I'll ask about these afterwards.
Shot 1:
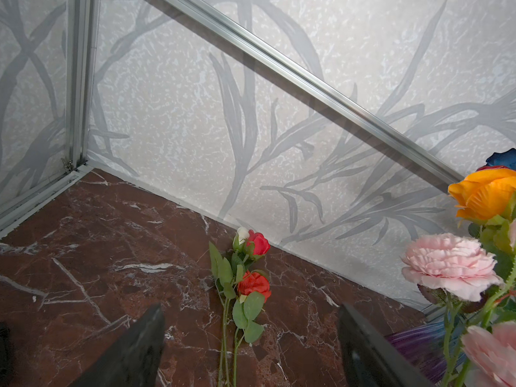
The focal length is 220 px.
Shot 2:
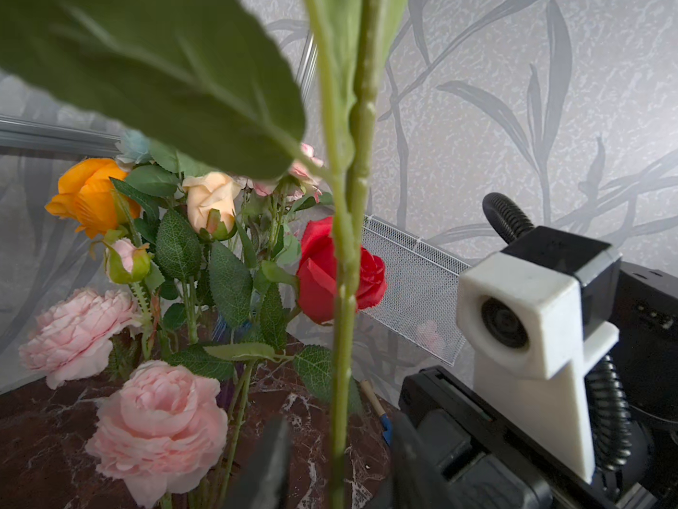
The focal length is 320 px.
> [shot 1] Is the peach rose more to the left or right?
Right.
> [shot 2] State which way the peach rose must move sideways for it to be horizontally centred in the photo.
Right.
